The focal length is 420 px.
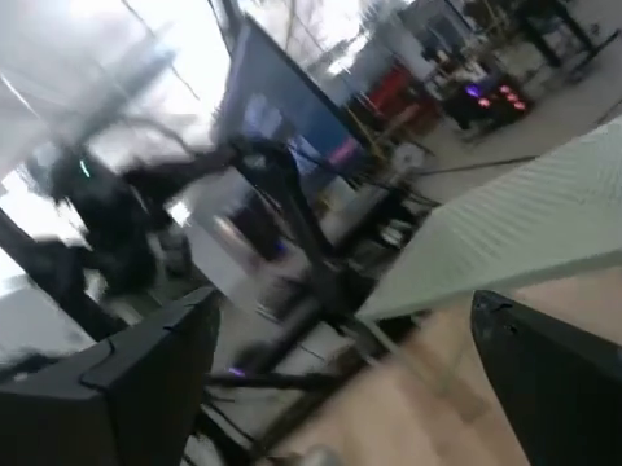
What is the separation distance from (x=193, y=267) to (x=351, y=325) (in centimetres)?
36.4

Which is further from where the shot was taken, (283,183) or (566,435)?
(283,183)

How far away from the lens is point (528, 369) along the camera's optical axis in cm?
8.4

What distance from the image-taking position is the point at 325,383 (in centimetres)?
75.7

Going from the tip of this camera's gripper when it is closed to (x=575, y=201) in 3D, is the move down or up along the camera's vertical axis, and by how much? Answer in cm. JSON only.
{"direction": "up", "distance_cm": 4.6}

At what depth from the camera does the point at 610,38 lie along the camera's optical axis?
4.279m

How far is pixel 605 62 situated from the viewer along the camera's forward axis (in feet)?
12.983

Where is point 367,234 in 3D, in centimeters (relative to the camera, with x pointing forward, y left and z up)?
(113.5, -15.1, -0.5)

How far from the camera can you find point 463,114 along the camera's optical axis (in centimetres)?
496.8

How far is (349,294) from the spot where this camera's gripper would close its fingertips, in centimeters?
63.9

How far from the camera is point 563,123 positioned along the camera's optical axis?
11.482 ft

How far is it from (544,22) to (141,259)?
5275 mm

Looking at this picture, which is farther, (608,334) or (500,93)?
(500,93)

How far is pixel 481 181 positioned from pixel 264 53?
3.313m

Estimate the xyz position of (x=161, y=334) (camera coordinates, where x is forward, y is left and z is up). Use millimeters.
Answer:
(76, 27, -18)

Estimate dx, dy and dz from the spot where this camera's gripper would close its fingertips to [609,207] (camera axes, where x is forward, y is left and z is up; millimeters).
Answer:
(207, -215, 38)

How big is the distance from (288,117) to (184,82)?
3704mm

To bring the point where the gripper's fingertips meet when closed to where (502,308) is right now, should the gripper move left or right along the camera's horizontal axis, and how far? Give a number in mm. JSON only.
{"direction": "right", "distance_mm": 33}

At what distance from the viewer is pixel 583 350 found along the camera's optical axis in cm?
7.3

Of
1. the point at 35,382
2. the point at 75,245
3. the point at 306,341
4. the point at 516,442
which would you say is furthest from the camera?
the point at 306,341

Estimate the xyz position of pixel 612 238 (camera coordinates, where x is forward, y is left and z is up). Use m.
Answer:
(0.285, -0.205, -0.004)

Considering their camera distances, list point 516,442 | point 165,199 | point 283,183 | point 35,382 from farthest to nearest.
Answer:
1. point 283,183
2. point 165,199
3. point 516,442
4. point 35,382

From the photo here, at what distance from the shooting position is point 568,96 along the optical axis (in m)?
4.015

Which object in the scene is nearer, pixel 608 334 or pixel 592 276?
pixel 608 334

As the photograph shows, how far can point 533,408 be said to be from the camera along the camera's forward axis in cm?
8.3

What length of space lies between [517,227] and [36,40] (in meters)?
4.582

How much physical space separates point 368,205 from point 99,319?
2.398 feet
